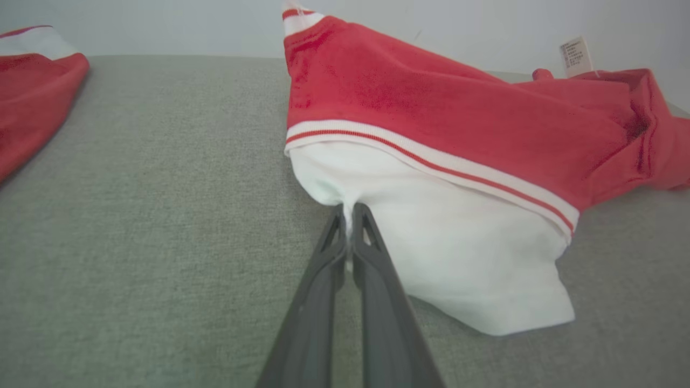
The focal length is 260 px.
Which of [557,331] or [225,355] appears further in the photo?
[557,331]

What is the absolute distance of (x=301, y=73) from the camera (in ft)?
0.543

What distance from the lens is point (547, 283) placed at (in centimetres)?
13.2

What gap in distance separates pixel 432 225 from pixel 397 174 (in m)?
0.033

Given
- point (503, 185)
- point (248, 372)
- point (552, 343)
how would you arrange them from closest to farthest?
point (248, 372) → point (552, 343) → point (503, 185)

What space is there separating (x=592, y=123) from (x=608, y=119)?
0.018 meters

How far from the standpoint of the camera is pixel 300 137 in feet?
0.473

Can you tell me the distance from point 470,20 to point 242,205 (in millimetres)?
558

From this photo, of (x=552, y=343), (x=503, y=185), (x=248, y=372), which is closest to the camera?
(x=248, y=372)

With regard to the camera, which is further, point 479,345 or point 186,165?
point 186,165

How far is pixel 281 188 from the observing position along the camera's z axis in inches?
6.10

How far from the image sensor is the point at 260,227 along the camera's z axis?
137 millimetres

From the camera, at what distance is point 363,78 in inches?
6.29

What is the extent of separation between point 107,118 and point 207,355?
19.5 centimetres

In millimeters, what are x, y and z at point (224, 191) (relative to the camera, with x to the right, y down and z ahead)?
(-71, -9, 150)

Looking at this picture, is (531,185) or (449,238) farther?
(531,185)

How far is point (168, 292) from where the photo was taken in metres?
0.114

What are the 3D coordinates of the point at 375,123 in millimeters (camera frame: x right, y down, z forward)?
(16, -49, 153)

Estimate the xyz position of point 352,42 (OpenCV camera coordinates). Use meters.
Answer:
(0.003, -0.104, 0.164)

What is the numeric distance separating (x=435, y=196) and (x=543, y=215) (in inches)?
2.40

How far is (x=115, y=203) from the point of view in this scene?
0.454 ft

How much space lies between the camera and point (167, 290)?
11.4 centimetres

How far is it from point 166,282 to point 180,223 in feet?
0.104
